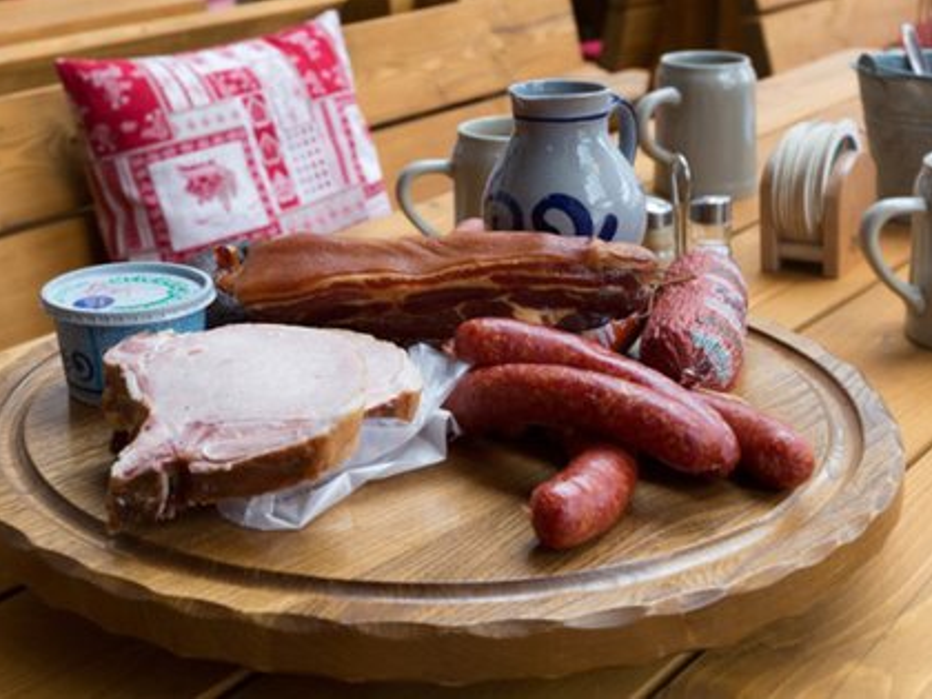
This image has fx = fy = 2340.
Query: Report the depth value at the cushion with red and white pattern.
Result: 221 centimeters
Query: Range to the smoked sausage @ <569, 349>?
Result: 133 centimeters
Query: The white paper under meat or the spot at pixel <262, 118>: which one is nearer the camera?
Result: the white paper under meat
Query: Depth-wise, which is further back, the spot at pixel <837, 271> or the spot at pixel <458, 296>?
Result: the spot at pixel <837, 271>
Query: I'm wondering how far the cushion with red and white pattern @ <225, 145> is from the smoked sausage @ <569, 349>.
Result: 93 centimeters
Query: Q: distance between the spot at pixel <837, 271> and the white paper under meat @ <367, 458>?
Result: 62 centimeters
